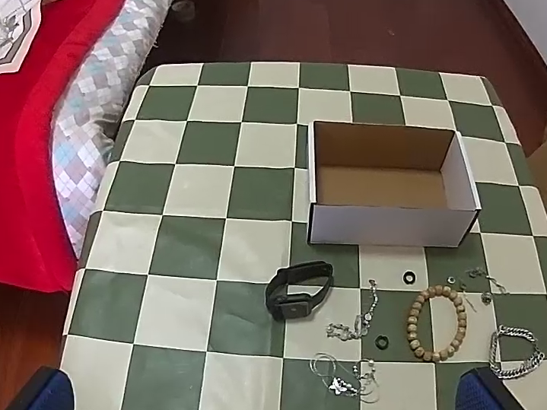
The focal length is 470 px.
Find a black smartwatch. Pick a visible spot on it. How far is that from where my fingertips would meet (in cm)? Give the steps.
Where the fingertips would meet: pixel (261, 355), depth ≈ 13.1 cm
Black smartwatch: pixel (297, 294), depth ≈ 44.2 cm
Forward = object depth − fingertip depth = 44.2 − 13.1 = 31.1 cm
Right of the fingertips ≈ 3.4 cm
Down from the fingertips ≈ 2.3 cm
Distance = √(forward² + right² + down²) = √(31.1² + 3.4² + 2.3²) = 31.4 cm
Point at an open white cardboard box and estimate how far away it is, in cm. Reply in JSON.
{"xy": [392, 194], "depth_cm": 54.4}
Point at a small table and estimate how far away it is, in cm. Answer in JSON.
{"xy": [182, 190], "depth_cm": 55.5}
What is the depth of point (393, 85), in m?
0.660
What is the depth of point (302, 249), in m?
0.506
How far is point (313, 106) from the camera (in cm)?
63.5
